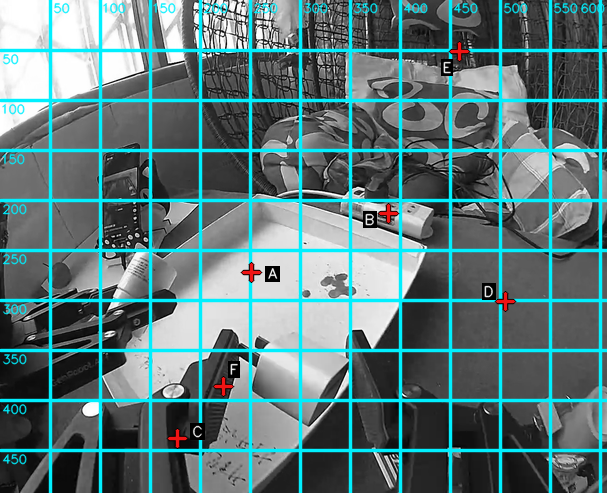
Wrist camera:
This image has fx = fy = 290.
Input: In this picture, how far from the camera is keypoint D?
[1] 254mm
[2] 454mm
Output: [1] 254mm
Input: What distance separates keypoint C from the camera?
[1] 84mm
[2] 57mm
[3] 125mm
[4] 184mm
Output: [2] 57mm
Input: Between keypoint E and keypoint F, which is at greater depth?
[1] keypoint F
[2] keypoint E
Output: [2] keypoint E
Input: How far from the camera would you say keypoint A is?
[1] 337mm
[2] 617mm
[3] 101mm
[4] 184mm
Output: [1] 337mm
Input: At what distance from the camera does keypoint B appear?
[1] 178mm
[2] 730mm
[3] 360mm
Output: [3] 360mm
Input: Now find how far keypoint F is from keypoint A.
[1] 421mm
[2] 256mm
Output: [2] 256mm
